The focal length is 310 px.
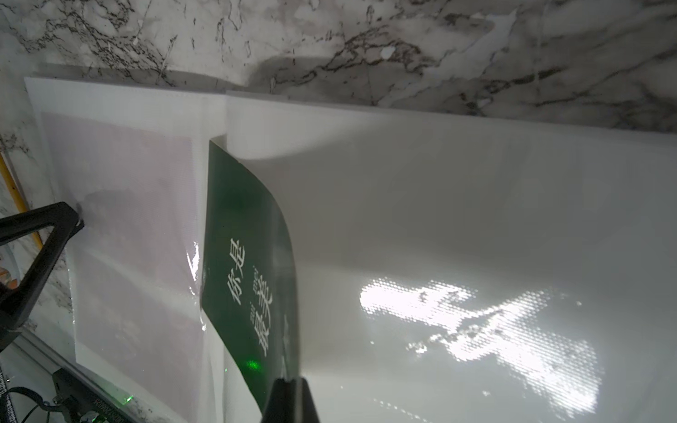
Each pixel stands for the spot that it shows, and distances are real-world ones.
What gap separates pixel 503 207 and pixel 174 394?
25.4cm

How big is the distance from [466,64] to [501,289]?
7.6 cm

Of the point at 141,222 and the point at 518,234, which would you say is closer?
the point at 518,234

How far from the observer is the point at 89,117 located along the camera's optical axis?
0.180 metres

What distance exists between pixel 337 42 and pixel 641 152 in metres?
0.104

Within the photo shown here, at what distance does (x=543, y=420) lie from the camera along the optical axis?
12.8 centimetres

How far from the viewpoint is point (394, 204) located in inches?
5.07

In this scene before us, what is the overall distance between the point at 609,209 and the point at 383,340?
9.0cm

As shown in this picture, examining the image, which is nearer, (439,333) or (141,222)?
(439,333)

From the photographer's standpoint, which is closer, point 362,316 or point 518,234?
point 518,234

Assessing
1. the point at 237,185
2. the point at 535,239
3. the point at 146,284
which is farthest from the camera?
the point at 146,284

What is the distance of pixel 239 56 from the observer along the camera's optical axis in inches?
5.69

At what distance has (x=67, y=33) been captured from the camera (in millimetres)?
183

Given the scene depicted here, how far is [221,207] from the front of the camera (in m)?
0.147

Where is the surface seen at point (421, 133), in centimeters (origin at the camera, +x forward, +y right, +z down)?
(12.2, 3.0, -2.7)

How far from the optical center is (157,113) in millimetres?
160

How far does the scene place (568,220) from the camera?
0.112m

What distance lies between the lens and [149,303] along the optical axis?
0.658 feet

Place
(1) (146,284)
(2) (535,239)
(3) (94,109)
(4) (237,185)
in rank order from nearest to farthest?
(2) (535,239)
(4) (237,185)
(3) (94,109)
(1) (146,284)

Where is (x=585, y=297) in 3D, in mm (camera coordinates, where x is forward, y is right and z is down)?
(115, 81, 27)

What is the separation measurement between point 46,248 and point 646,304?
0.293m

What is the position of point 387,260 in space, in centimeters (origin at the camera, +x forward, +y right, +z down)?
(13.3, 1.9, 1.9)

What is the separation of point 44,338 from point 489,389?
0.465 meters
